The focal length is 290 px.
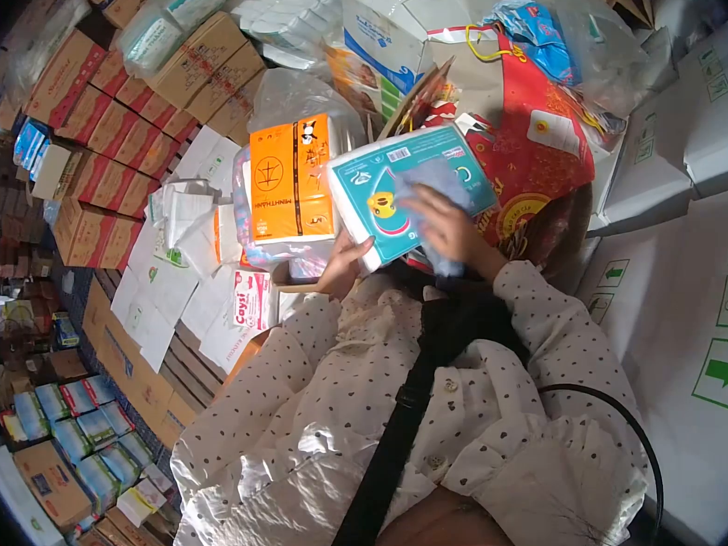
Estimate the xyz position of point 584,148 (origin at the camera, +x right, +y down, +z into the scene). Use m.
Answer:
(0.474, -0.270, 0.434)

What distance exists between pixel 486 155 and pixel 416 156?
19.0 centimetres

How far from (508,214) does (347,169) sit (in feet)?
1.099

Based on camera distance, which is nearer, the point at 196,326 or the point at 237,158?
the point at 237,158

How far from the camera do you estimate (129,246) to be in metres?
1.542

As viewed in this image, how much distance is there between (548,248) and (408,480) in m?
0.563

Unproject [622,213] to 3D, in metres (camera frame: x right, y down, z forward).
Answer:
(0.573, -0.133, 0.429)

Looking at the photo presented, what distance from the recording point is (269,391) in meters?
0.277

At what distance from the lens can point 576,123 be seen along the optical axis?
0.427 m

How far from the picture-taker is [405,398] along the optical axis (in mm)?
236

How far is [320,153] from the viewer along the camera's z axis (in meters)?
0.600

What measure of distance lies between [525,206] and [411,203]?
26.2 cm

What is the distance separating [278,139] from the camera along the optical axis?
61.1 cm

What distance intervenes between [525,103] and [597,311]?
44.2 centimetres

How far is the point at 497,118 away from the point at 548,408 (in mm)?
595

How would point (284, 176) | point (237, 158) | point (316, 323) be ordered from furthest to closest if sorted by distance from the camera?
point (237, 158), point (284, 176), point (316, 323)

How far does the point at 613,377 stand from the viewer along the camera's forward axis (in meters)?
0.192

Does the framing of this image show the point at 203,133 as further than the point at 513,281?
Yes

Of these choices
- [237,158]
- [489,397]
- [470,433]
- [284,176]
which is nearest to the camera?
[470,433]

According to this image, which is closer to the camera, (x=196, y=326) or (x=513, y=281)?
(x=513, y=281)

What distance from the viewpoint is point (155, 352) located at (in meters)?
1.501

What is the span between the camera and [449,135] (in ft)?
1.632

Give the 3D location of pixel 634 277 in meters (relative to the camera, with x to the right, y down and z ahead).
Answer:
(0.409, 0.009, 0.287)
